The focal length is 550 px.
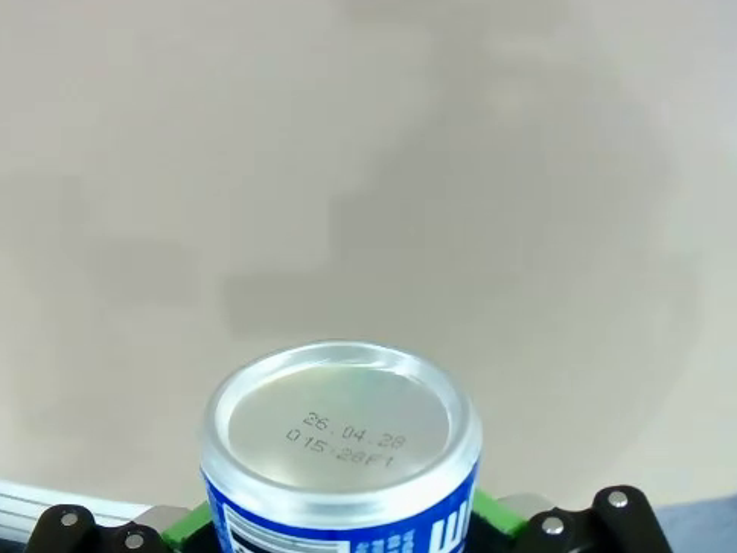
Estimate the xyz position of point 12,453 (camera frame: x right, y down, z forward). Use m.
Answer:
(-0.186, 0.093, 0.239)

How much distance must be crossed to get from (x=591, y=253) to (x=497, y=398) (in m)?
0.08

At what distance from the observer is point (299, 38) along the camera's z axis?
16.4 centimetres

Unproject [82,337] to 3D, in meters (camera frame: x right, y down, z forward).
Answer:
(-0.120, 0.026, 0.211)

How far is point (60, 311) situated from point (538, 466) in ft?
0.77

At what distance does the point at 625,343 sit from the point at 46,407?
26.7 cm

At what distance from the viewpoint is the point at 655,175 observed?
192 millimetres

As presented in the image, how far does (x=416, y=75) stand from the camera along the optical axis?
0.564ft

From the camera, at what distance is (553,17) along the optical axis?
164 millimetres

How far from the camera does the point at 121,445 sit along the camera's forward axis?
238mm

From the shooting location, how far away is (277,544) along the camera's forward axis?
3.35 inches

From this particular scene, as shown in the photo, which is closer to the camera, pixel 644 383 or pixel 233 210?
pixel 233 210

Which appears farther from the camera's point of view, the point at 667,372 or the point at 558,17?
the point at 667,372

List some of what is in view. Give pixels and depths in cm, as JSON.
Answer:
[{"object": "blue can", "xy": [344, 511], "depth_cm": 8.1}]

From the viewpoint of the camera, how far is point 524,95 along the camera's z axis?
0.18m

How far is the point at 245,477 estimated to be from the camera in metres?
0.09

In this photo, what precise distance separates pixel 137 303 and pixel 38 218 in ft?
0.17
